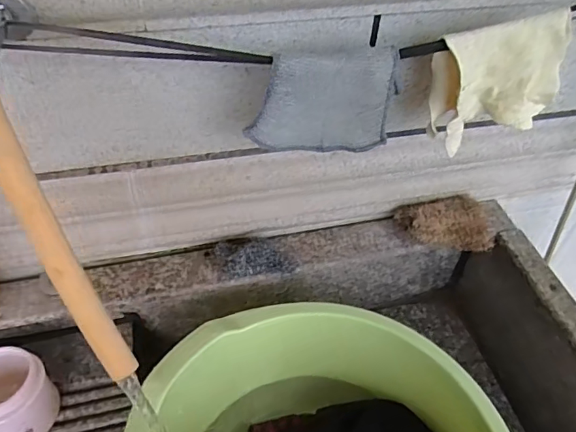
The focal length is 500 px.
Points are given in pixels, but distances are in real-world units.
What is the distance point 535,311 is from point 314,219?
31.0 centimetres

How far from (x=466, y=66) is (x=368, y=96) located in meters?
0.096

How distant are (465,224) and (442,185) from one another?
0.063 meters

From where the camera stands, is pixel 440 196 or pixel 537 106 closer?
pixel 537 106

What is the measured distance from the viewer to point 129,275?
0.623 m

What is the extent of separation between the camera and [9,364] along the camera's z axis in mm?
560

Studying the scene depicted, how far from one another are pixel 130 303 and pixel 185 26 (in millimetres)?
337

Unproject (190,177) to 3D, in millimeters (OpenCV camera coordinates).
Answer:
(-109, -44, 557)

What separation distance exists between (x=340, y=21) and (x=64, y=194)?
0.340 meters

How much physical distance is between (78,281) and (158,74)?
0.213 meters

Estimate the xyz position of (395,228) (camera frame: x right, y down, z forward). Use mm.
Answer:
(148, 18, 686)

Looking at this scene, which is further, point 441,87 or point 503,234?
point 503,234

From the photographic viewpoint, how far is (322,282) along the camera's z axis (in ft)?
2.502

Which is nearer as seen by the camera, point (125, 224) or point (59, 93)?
point (59, 93)

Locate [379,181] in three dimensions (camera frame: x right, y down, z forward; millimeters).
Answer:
(116, -45, 636)

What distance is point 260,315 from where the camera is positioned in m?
0.614

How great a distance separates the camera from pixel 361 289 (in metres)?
0.800

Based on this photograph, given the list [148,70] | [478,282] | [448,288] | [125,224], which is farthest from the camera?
[448,288]

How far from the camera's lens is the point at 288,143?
1.586 ft

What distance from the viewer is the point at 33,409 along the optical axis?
1.818 feet

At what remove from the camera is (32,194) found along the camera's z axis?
1.100 ft

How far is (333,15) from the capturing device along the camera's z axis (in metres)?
0.461

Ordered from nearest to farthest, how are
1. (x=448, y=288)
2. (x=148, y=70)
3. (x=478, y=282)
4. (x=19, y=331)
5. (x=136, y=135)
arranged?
(x=148, y=70) < (x=136, y=135) < (x=19, y=331) < (x=478, y=282) < (x=448, y=288)
